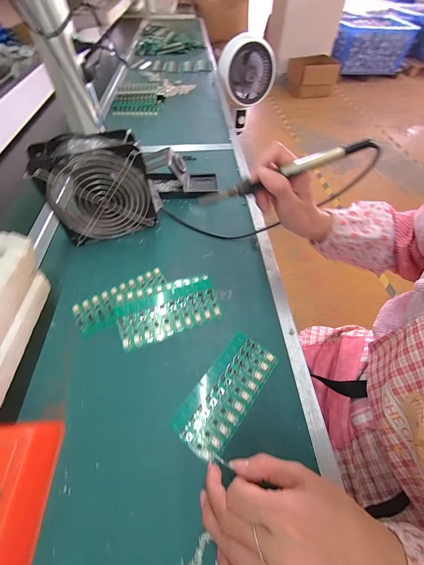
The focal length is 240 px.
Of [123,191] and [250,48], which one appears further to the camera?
[250,48]

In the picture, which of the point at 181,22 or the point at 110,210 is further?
the point at 181,22

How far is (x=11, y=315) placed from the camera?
0.873 feet

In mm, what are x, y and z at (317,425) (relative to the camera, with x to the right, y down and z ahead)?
(114, 155, 263)

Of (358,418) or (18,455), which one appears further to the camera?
(358,418)

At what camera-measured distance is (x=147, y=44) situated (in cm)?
117.3

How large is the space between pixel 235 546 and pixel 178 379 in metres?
0.152

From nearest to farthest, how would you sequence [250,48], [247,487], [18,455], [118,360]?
[247,487] < [18,455] < [118,360] < [250,48]

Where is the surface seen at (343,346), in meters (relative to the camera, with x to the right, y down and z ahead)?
(0.243, 0.118, 0.450)

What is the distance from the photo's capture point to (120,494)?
237mm

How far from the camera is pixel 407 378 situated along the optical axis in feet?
0.831

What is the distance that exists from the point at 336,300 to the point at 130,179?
45.37 inches

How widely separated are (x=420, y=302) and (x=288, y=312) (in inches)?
5.67

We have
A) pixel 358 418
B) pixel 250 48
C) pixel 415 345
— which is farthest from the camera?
pixel 250 48

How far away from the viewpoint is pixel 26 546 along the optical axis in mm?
192

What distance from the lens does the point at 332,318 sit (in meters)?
1.174

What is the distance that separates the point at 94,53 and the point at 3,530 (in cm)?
171.0

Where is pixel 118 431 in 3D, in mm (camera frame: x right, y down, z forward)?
(-102, 163, 268)

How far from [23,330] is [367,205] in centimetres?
48.2

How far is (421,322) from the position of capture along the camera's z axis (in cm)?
24.7

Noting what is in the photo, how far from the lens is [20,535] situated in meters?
0.193

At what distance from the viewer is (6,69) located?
0.906 m

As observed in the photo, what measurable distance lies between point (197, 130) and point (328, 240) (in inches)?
22.14
